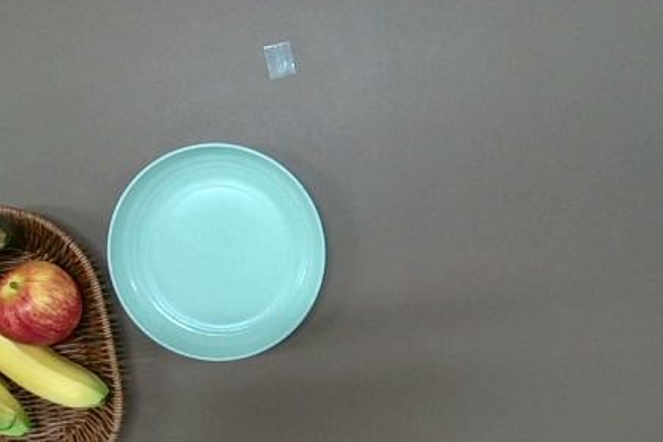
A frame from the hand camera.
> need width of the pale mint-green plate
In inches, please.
7.7
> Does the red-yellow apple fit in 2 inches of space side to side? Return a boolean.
false
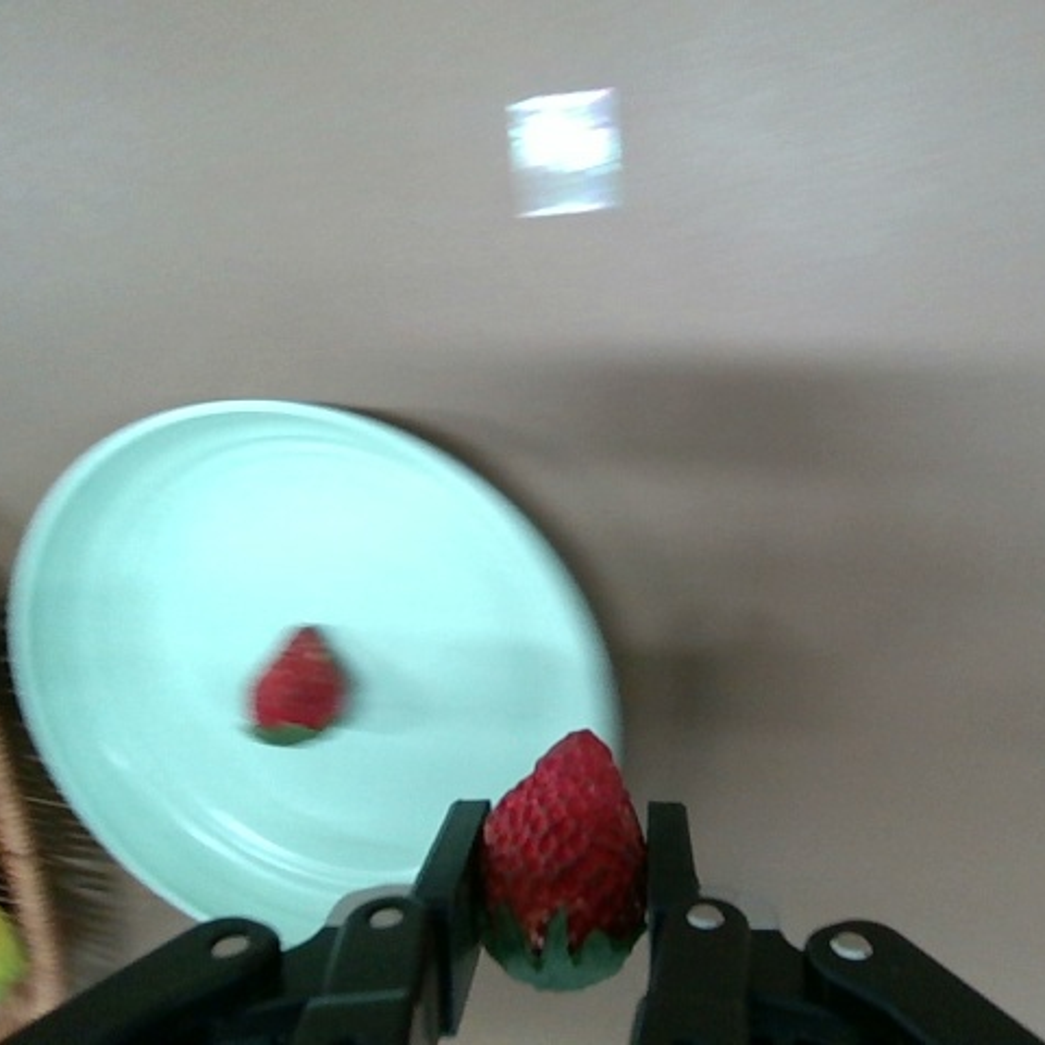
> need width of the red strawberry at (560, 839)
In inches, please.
1.0
